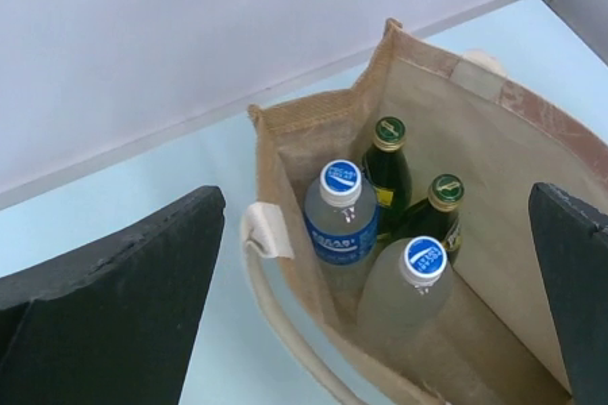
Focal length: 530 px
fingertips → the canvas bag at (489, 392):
43.7cm
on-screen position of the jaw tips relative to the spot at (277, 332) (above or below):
above
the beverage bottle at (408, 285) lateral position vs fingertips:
2.1cm right
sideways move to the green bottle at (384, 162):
0.5cm right
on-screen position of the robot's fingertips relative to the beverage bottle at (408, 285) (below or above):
above
